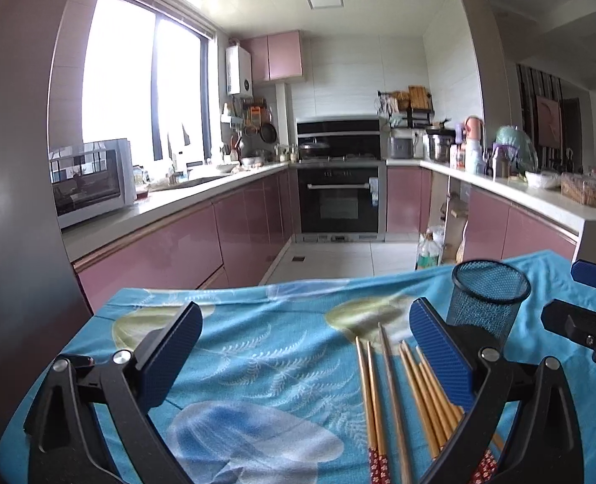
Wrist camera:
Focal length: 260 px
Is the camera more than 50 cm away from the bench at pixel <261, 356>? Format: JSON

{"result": false}

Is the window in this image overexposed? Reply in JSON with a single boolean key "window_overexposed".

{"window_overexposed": true}

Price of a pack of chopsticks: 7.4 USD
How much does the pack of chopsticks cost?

The pack of chopsticks costs 7.4 USD.

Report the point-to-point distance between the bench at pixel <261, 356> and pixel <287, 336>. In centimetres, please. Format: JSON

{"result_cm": 4.5}

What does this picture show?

A robot gripper is held over a table with a blue patterned cloth, several wooden chopsticks and a black mesh cup, with a pink-cabinet kitchen behind it.

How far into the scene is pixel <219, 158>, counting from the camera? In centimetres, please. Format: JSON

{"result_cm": 218.2}

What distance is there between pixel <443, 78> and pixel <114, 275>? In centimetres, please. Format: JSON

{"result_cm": 272.2}

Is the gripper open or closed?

It is open

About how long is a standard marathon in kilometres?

A standard marathon is about 42.2 kilometres long.

